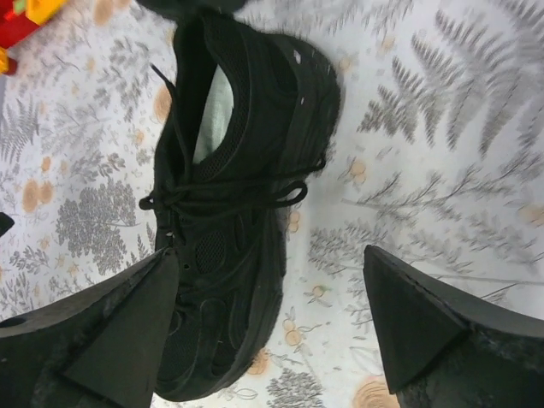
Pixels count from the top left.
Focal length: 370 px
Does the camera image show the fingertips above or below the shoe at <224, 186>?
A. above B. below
B.

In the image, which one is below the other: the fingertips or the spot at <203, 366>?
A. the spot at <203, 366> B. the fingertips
A.

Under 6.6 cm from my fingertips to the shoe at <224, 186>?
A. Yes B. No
B.

